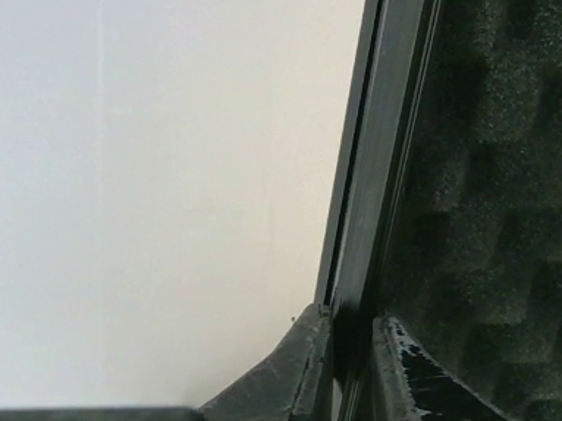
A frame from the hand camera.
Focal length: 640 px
closest between point <361, 261> and point <298, 68> = point <361, 261>
point <405, 160> compared to point <188, 301>, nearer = point <405, 160>
point <526, 71> compared to point <71, 329>, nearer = point <526, 71>
viewer distance to point <235, 21> (m) = 0.51
distance from point <361, 261> to point <298, 68> (m) = 0.44
